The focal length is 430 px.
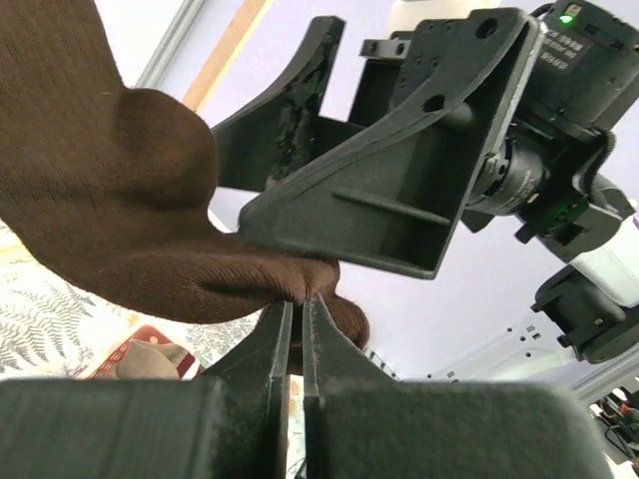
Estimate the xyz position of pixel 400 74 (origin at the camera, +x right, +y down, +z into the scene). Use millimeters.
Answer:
(37, -76, 199)

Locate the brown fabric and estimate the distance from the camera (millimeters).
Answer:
(80, 170), 148 millimeters

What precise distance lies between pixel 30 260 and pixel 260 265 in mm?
484

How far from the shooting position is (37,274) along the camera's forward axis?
19.13 inches

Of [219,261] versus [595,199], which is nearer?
[219,261]

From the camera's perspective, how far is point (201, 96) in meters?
0.525

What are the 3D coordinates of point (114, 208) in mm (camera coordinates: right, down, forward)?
(-75, -11, 154)

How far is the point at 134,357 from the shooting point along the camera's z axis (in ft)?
1.226

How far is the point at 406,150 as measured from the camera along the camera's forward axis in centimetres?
15.8

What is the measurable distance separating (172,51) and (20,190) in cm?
86.1

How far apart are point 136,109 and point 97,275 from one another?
0.064 m

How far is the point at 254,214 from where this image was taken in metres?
0.137

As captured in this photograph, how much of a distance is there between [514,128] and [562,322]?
0.321 meters

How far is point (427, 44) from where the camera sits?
7.43 inches

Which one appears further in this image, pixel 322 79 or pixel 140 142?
pixel 322 79

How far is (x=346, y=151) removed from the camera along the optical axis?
14.6cm

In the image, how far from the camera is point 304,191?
0.142 meters

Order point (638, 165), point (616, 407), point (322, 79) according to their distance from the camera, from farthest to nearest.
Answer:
1. point (616, 407)
2. point (638, 165)
3. point (322, 79)
